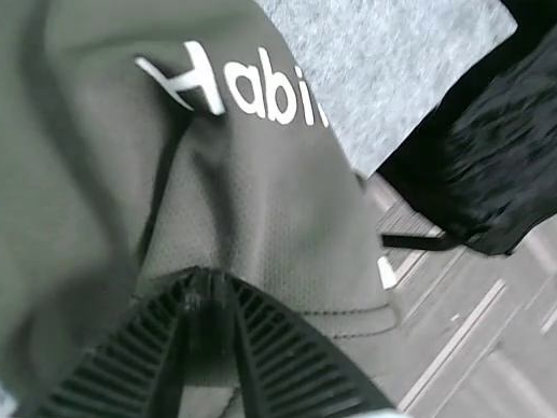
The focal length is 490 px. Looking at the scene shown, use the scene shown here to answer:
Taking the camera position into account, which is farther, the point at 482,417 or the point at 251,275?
the point at 482,417

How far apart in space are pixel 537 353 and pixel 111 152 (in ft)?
4.635

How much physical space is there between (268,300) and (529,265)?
50.74 inches

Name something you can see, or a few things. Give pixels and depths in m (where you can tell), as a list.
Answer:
- black shirt (506, 137)
- grey shirt (59, 147)
- mat (372, 28): 0.230 m

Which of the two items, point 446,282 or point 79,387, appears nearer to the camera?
point 79,387

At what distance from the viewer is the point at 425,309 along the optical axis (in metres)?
1.147

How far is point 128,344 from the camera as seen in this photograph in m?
0.097

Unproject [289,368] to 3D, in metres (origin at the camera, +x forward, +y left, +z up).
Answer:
(0.092, -0.002, -0.029)

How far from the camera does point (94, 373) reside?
0.089m

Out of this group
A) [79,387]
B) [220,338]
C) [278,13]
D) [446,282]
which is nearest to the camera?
[79,387]

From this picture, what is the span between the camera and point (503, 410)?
1.286 meters

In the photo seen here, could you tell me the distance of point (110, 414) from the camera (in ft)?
0.266

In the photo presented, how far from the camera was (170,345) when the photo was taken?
9.9 centimetres

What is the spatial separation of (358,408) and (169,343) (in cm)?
3.9

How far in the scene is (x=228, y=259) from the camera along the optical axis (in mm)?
127

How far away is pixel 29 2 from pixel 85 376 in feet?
0.355

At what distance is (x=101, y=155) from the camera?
0.128 meters

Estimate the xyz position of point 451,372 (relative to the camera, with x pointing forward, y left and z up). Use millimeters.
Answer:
(1204, -409, -385)
